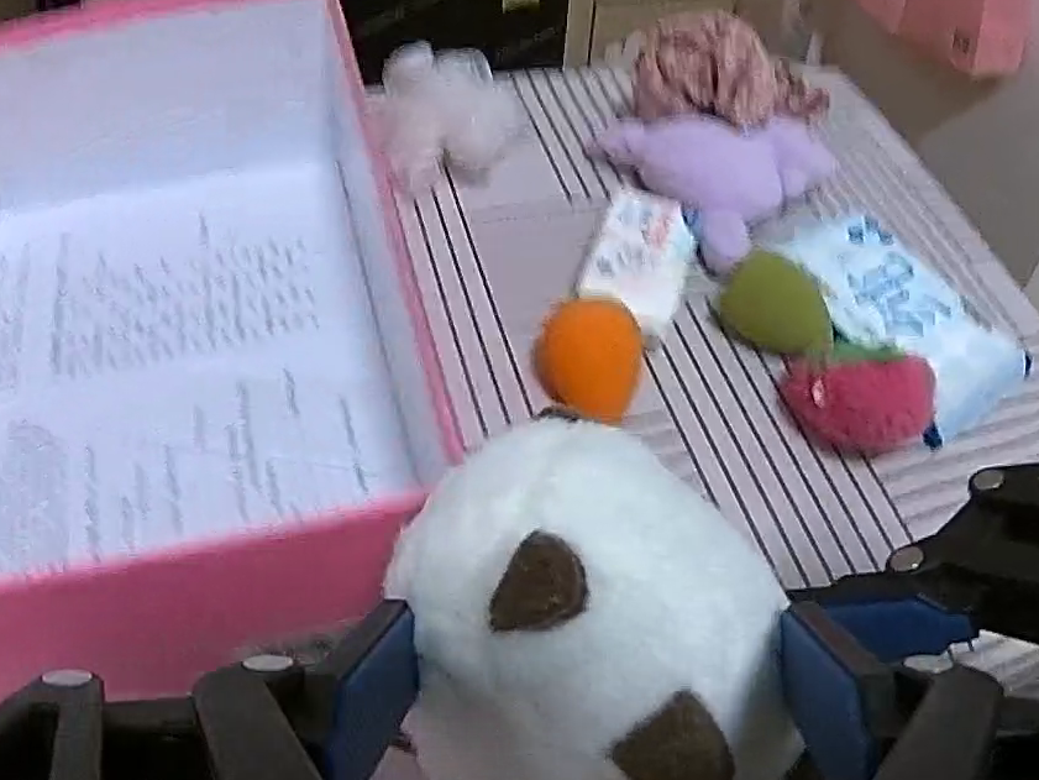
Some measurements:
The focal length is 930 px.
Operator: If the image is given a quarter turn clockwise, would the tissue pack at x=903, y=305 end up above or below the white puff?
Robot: below
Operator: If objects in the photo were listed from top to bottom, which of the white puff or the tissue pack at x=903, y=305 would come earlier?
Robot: the white puff
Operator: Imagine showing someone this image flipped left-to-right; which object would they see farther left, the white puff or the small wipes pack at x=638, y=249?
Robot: the small wipes pack
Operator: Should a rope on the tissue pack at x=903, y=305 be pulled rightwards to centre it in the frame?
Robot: no
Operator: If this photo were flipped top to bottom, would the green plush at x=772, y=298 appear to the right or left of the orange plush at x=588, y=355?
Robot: right
